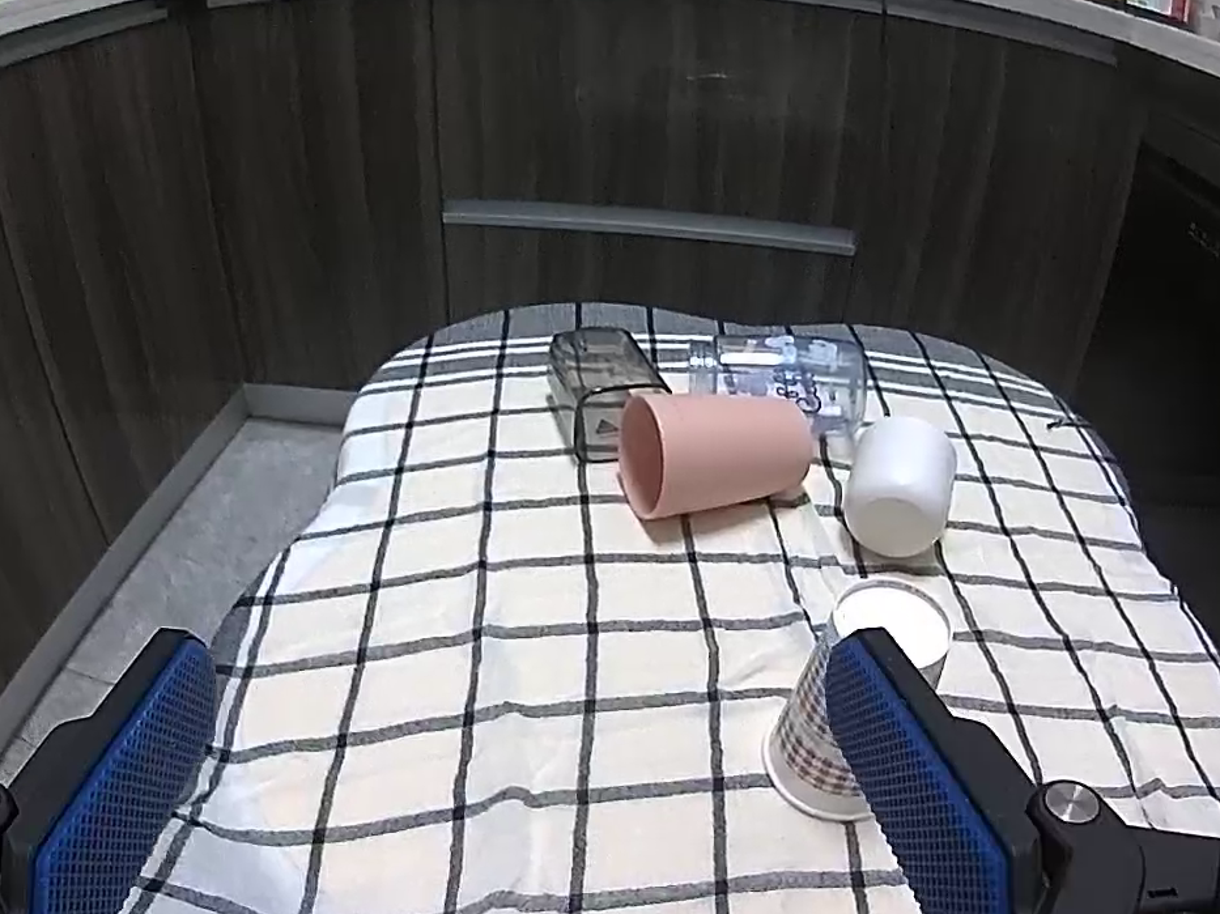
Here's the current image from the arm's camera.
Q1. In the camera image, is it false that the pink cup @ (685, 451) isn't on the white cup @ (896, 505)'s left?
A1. Yes.

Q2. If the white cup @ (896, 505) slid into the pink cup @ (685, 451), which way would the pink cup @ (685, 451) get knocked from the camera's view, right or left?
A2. Left.

